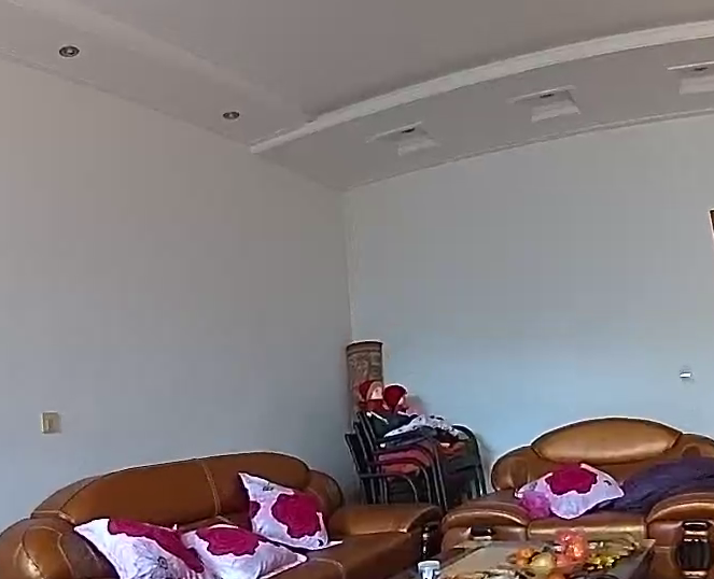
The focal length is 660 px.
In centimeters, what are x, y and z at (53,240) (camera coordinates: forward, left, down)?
(289.6, 141.9, -29.2)

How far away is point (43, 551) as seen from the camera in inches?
84.27

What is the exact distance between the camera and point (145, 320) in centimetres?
328.1

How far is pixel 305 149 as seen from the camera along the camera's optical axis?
14.454 feet

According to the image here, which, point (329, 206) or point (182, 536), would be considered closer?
point (182, 536)

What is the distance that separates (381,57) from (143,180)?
1.432 metres

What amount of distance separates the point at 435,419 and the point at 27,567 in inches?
112.65

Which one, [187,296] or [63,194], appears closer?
[63,194]

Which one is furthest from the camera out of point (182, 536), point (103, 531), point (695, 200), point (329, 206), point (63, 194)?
point (329, 206)

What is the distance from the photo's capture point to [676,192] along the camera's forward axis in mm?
4002

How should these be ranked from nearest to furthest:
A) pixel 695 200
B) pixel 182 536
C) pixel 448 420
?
1. pixel 182 536
2. pixel 695 200
3. pixel 448 420

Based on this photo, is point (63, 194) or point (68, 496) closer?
point (68, 496)

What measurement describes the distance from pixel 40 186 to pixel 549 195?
10.442 feet

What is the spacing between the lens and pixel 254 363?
3.923 m

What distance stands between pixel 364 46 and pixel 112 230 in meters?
1.597

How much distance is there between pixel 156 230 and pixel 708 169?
3.418 metres

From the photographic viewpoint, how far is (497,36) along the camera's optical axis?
10.939ft

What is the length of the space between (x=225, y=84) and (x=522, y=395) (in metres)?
2.680

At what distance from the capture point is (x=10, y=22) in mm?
2546

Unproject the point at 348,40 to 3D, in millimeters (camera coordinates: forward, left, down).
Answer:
(3314, 64, -1322)

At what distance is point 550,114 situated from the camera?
4.098m

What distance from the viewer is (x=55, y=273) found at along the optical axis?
2.872 metres

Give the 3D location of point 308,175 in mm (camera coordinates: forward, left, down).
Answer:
(4819, 357, -842)
